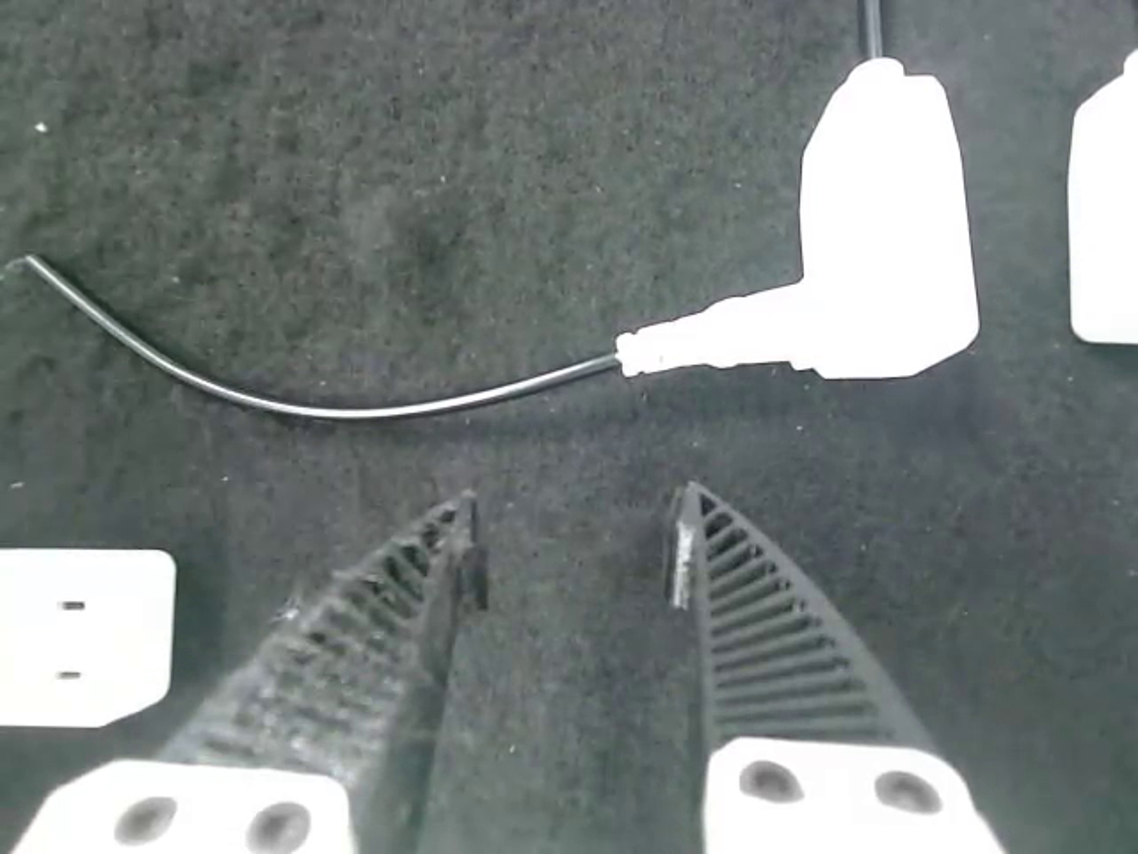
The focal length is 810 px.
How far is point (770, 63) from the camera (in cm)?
16.6
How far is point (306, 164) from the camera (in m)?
0.167
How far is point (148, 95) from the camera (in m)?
0.170
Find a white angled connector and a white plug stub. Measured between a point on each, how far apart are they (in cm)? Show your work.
White angled connector: at (1105, 143), depth: about 15.5 cm
White plug stub: at (84, 614), depth: about 15.1 cm
Difference across the image: about 21.3 cm
Depth difference = 15.5 - 15.1 = 0.4 cm
Total distance = sqrt(difference across the image^2 + depth difference^2) = sqrt(21.3^2 + 0.4^2) = 21.3 cm
